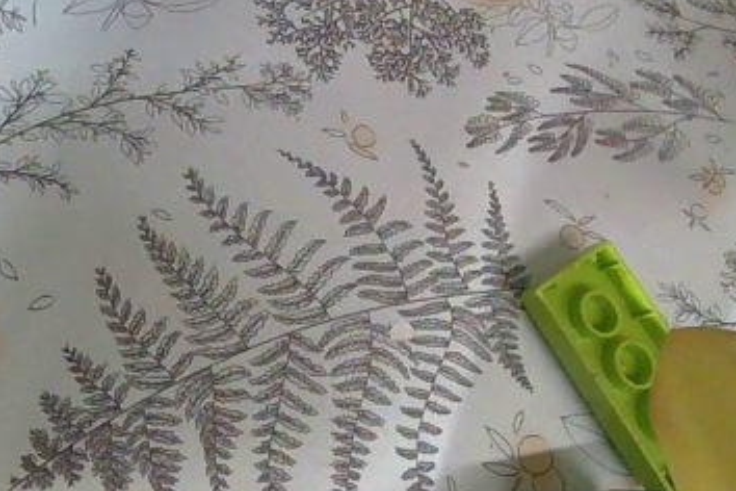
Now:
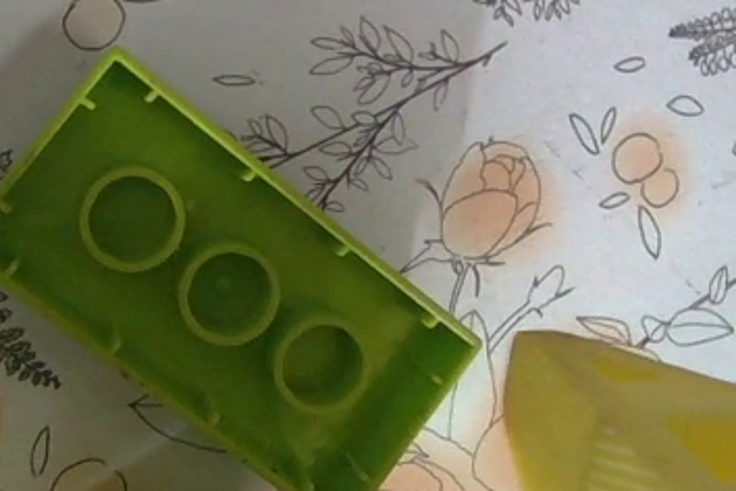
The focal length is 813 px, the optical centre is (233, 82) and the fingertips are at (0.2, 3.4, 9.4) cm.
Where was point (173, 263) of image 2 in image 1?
[615, 339]
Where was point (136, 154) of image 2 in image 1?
[602, 286]
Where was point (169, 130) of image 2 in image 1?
[613, 288]
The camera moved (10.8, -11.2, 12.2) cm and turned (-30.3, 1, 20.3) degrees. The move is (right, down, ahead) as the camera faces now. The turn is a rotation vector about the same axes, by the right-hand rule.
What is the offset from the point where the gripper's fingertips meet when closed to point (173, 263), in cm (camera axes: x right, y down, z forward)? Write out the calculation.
Same point in image 1: (615, 339)
Lens distortion: small
With the camera's turn undone = (615, 339) rotated by (30.3, -1, -20.3) degrees = (594, -243)
Shift in y = -243 - 263 = -506 px
Pixels from centre = -243 - 82 = -325 px
Depth = (focal length × move down - pixels from centre × move ahead) / shift = (813 × (-11.2) - (-325) × 12.2) / (-506) = (-9105.6 - (-3965)) / (-506) = -5140.6 / (-506) = 10.2 cm
Right of the camera = (x - centre x) × depth / focal length = (173 - 233) × 10.2 / 813 = -0.8 cm
Down from the camera = (y - centre y) × depth / focal length = (263 - 82) × 10.2 / 813 = 2.3 cm
From the fingertips = (right, down, depth) - fingertips = (-0.8, 2.3, 10.2) - (0.2, 3.4, 9.4) = (-1.0, -1.1, 0.8) cm
Between the fingers? maybe
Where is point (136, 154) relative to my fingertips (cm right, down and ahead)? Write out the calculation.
Same point in image 1: (602, 286)
Lens distortion: small
With the camera's turn undone = (602, 286) rotated by (30.3, -1, -20.3) degrees = (574, -293)
Shift in y = -293 - 154 = -447 px
Pixels from centre = -293 - 82 = -375 px
Depth = (focal length × move down - pixels from centre × move ahead) / shift = (813 × (-11.2) - (-375) × 12.2) / (-447) = (-9105.6 - (-4575)) / (-447) = -4530.6 / (-447) = 10.1 cm
Right of the camera = (x - centre x) × depth / focal length = (136 - 233) × 10.1 / 813 = -1.2 cm
Down from the camera = (y - centre y) × depth / focal length = (154 - 82) × 10.1 / 813 = 0.9 cm
From the fingertips = (right, down, depth) - fingertips = (-1.2, 0.9, 10.1) - (0.2, 3.4, 9.4) = (-1.4, -2.5, 0.7) cm
Between the fingers? no
